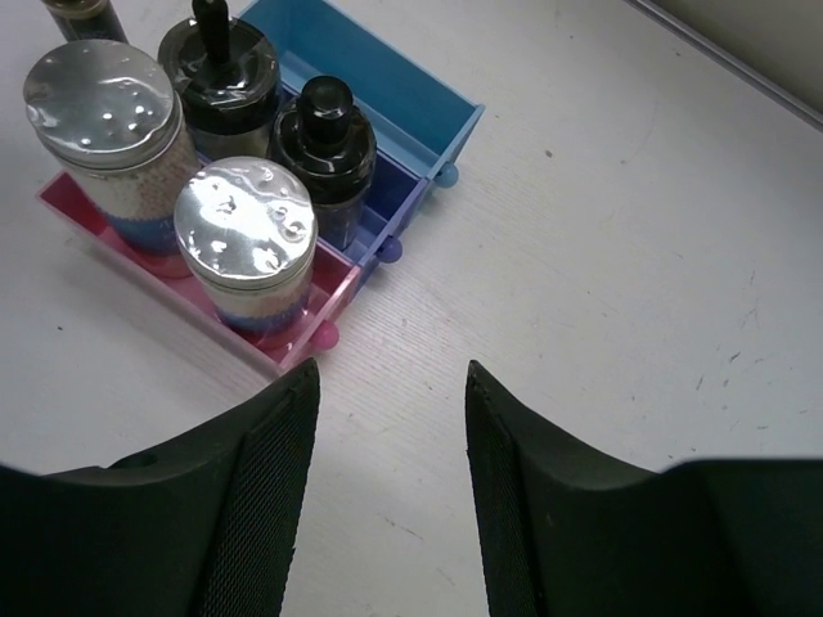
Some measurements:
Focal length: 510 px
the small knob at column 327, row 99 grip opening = 26 mm
